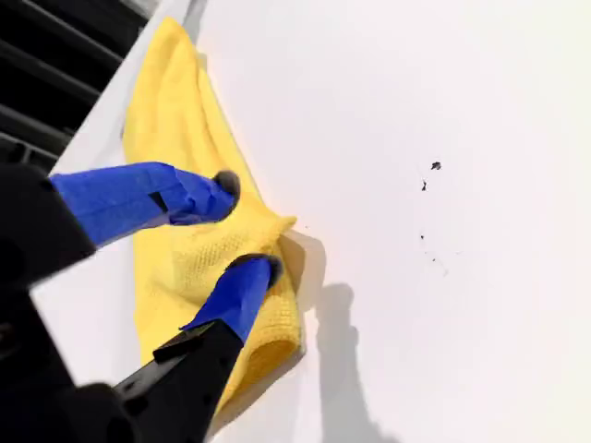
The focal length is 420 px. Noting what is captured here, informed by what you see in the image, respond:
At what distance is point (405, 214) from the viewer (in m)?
0.162

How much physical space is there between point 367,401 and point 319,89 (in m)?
0.168

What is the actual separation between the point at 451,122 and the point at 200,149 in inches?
7.19

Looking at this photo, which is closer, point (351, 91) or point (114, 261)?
point (351, 91)

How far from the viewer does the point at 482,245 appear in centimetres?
13.6

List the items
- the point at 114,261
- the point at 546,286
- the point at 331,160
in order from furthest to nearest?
the point at 114,261 > the point at 331,160 > the point at 546,286

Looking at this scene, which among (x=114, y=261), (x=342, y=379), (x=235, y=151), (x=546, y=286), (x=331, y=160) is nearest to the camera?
(x=546, y=286)

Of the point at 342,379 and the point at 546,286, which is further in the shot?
the point at 342,379

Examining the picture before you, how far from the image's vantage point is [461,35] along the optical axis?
176 mm

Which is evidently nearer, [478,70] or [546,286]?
[546,286]

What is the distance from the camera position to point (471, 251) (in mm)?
138

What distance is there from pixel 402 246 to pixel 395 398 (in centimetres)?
5.3

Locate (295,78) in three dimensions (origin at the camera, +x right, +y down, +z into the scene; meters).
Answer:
(-0.002, -0.089, 0.263)

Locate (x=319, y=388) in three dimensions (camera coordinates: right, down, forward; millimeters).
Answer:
(8, 65, 162)

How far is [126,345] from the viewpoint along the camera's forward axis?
28.6cm

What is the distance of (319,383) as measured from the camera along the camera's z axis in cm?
16.2

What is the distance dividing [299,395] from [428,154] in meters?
0.109

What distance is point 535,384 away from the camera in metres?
0.112

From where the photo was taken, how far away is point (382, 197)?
0.570 feet

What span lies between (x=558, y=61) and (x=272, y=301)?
5.37 inches

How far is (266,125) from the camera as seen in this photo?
266mm

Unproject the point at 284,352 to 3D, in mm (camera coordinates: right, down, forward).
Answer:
(-6, 56, 179)
